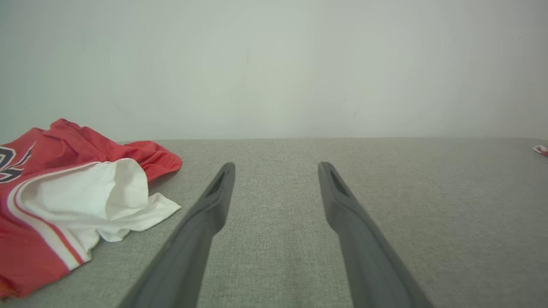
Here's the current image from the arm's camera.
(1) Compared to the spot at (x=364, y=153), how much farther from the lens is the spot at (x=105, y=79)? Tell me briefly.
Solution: Roughly 137 mm.
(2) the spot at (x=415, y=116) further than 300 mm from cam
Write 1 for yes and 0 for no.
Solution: 1
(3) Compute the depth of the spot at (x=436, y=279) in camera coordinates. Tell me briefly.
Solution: About 156 mm from the camera.
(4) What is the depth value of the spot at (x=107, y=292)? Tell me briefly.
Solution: 149 mm.
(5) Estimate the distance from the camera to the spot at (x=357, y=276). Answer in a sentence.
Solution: The depth is 65 mm.
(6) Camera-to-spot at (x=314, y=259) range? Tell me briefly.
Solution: Roughly 170 mm from the viewpoint.
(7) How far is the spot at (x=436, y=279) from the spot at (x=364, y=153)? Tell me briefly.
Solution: About 202 mm apart.
